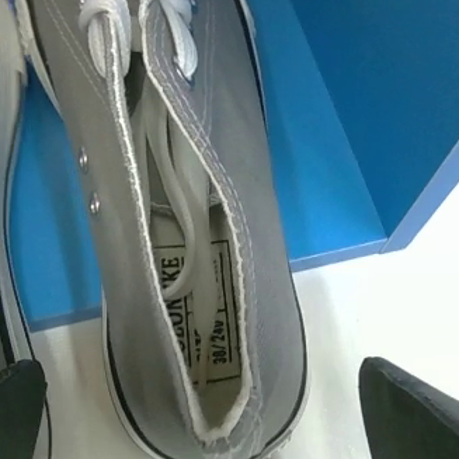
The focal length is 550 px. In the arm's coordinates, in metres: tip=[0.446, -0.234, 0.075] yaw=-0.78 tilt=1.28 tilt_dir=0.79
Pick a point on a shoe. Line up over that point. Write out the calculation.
Shoe: at (139, 49)
Going straight down, the gripper lands at: (199, 414)
Error right in the image ≈ -0.016 m
Error up in the image ≈ 0.074 m
Image right, in the arm's axes = (cos(yaw), sin(yaw)) = (cos(-0.78), sin(-0.78)) = (0.711, -0.703)
Image up, in the arm's axes = (-sin(yaw), cos(yaw)) = (0.703, 0.711)
Move = error right × image right + error up × image up = -0.016 × (0.711, -0.703) + 0.074 × (0.703, 0.711) = (0.041, 0.064) m
Target = tip + move = (0.446, -0.234) + (0.041, 0.064) = (0.487, -0.170) m
Distance to move = √(0.041² + 0.064²) = 0.076 m
Lined up before moving (within 0.02 m)? 0.076 ≥ 0.02, so no
